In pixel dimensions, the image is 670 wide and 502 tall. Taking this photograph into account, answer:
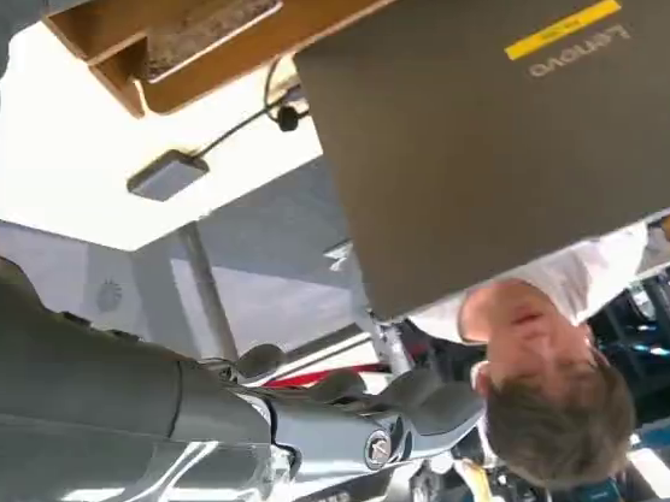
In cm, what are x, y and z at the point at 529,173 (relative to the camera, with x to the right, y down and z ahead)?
(11.5, -4.6, 30.6)

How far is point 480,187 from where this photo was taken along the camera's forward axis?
314 mm

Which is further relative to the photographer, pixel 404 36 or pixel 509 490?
pixel 509 490

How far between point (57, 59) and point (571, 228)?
0.348 meters

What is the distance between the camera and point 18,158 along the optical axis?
1.414ft

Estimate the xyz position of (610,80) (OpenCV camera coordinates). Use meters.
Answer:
(0.164, -0.102, 0.305)

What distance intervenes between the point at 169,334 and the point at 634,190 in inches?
52.91

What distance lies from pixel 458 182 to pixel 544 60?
0.097 meters

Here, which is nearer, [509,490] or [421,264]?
[421,264]

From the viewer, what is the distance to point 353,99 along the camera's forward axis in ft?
1.242

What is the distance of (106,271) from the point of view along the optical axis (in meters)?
1.498

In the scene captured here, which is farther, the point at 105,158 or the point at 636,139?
the point at 105,158

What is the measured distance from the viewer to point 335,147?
1.212 feet

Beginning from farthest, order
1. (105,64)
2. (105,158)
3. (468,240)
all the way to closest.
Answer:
(105,158) → (468,240) → (105,64)

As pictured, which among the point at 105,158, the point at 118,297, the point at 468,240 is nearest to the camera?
the point at 468,240

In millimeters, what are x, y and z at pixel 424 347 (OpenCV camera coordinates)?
(342, 367, 1979)

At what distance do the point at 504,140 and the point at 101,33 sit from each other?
22.7cm

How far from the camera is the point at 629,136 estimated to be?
11.41 inches

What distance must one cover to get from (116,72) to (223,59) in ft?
0.157

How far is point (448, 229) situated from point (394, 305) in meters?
0.056

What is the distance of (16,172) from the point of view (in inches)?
17.62

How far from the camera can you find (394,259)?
31.9 centimetres

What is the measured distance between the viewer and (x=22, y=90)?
368 mm
